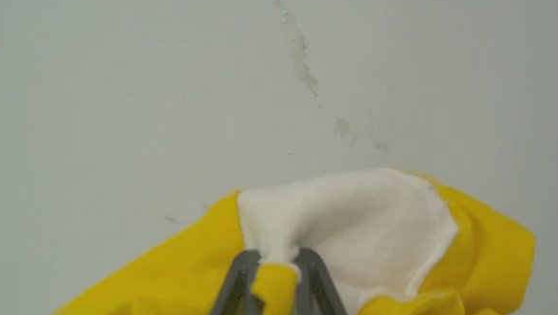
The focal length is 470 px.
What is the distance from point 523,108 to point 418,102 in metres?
0.12

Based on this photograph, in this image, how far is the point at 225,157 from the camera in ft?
1.33

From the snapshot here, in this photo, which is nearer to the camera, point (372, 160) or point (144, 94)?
point (144, 94)

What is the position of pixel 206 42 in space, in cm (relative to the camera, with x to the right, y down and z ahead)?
(-5.9, -9.2, 39.6)

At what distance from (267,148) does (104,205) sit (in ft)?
0.46

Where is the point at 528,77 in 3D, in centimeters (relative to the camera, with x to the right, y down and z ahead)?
(24.5, -7.8, 46.3)

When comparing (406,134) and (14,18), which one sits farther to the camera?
(406,134)

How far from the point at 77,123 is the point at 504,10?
396 mm

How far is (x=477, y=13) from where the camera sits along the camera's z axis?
0.45 metres

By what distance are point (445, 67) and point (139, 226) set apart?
0.31 meters

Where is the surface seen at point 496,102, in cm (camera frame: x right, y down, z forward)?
(21.0, -5.3, 45.6)

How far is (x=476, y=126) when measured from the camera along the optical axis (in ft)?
1.49

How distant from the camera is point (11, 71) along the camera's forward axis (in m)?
0.37

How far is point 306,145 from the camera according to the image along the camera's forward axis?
0.42m

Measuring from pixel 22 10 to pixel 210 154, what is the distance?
176 mm

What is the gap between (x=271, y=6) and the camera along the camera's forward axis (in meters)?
0.41

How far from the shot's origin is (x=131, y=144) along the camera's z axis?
388 mm

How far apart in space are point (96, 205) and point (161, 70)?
12.2 cm

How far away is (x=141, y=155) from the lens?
1.280 ft

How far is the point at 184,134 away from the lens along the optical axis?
39.6cm
